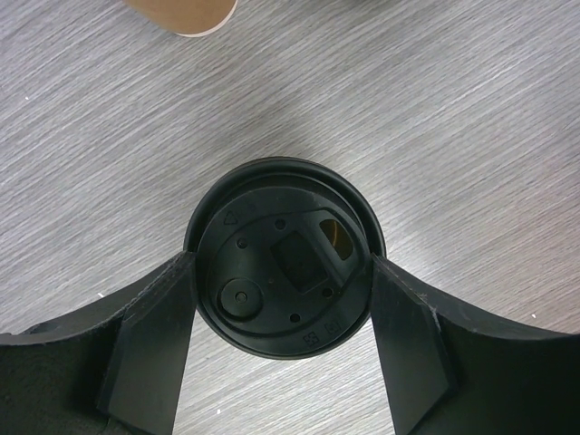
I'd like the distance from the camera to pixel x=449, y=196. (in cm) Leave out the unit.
23.8
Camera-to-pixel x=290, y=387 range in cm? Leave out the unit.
26.1
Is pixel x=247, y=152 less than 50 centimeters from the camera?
Yes.
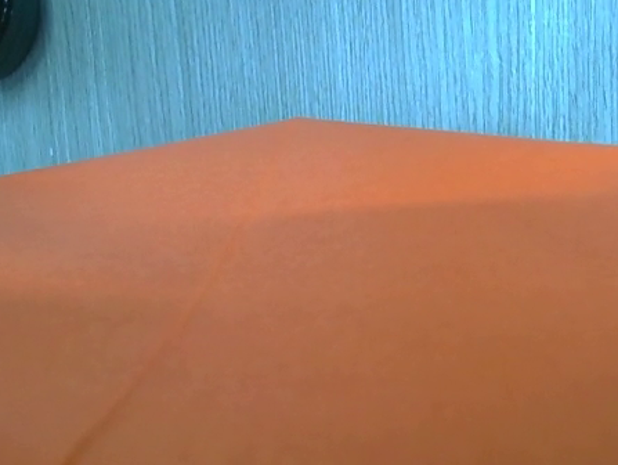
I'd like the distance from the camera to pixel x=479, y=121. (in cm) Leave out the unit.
23.8
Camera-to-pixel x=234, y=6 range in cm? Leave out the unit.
27.3
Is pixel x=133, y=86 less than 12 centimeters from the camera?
No.
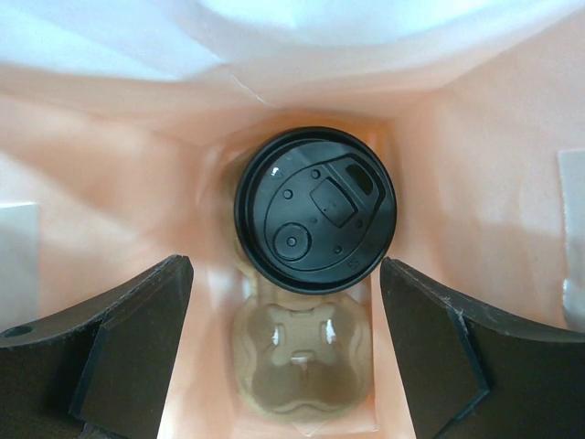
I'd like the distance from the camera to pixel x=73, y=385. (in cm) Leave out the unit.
6.9
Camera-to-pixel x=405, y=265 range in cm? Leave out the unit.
13.0
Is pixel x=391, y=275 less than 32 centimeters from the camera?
Yes.
